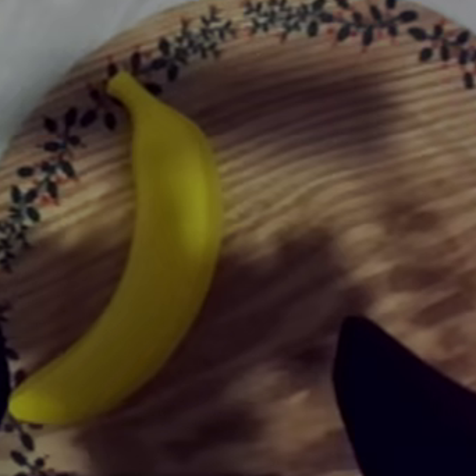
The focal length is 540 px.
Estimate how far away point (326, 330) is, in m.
0.216
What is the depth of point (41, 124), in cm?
22.1
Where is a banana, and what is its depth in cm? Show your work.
Position in the image: (123, 350)
Endpoints: (85, 419), (181, 114)
Span in the image = √((181 − 85)² + (419 − 114)²) = 320 px
True span ≈ 12.4 cm
Distance from the camera = focal length × true span ÷ span in the image = 540 × 12.4 ÷ 320 = 20.9 cm
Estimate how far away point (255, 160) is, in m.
0.220
